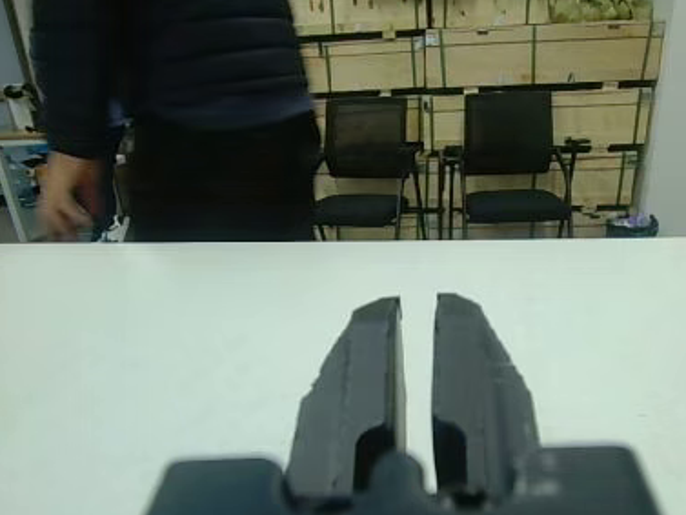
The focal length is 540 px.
I need to know which of point (554, 37) and point (237, 375) is farther from the camera.
Answer: point (554, 37)
For this image, is point (415, 186) less than 100 centimetres away from the camera? Answer yes or no.
Answer: no
distance from camera to point (619, 55)? A rough figure will do. Say it as you would aloud.
Answer: two hundred forty centimetres
Is point (343, 146) nearer than 500 centimetres to the camera or not? Answer yes or no.
Answer: yes
How far apart, point to point, are point (415, 186) and point (343, 146)? A rough figure will do. Say it as you would aloud.
Answer: forty-one centimetres
